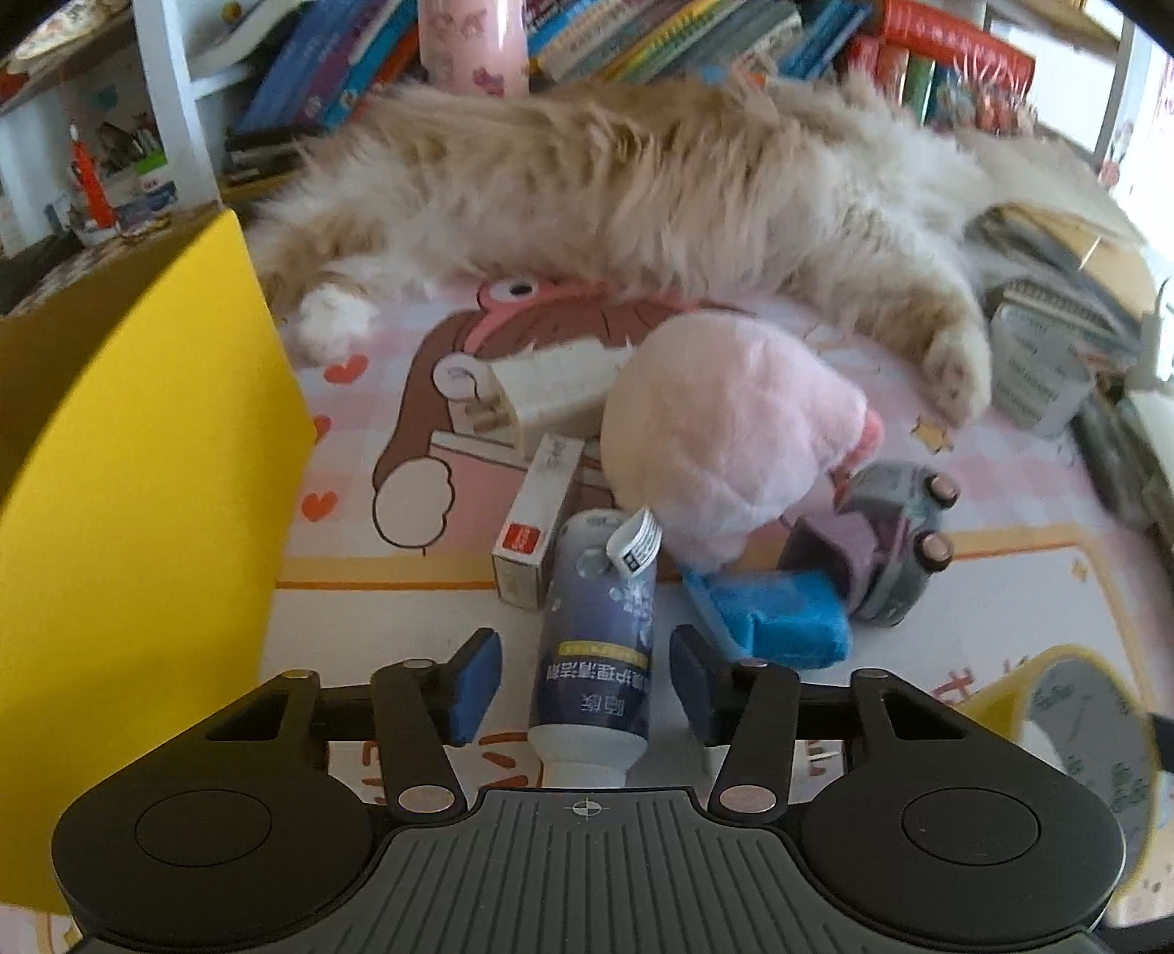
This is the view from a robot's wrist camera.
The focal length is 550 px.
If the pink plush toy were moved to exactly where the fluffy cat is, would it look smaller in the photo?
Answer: yes
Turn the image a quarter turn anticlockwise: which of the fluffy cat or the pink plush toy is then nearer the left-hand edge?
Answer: the fluffy cat
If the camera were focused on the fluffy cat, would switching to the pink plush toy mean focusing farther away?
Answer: no
